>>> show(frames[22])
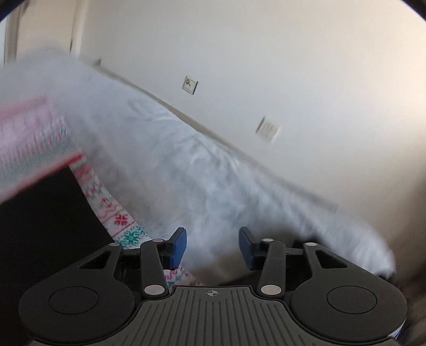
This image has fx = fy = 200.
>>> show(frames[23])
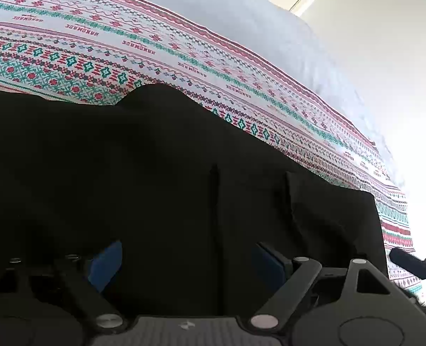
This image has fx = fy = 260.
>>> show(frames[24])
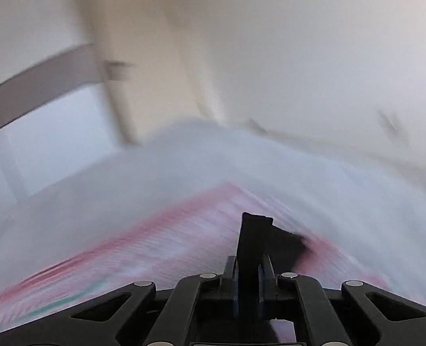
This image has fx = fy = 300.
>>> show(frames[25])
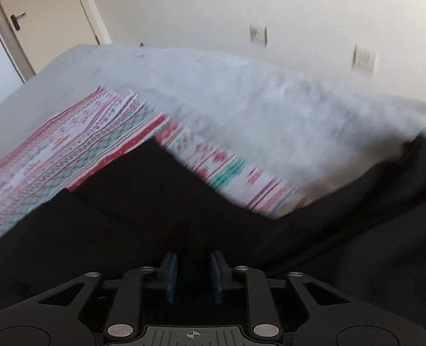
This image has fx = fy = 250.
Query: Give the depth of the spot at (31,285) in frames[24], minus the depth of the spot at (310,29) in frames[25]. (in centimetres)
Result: -27.9cm
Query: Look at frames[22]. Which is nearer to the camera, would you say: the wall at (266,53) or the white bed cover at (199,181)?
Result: The white bed cover
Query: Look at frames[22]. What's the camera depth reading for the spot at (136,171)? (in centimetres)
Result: 24.3cm
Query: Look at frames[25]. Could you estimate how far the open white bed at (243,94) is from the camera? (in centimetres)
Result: 31.3cm
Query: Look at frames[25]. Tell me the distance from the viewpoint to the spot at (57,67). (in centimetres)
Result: 89.1cm
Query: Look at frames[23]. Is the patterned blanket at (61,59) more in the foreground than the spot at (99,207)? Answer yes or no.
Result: No
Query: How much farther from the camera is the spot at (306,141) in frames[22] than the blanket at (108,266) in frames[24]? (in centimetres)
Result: 34.5cm
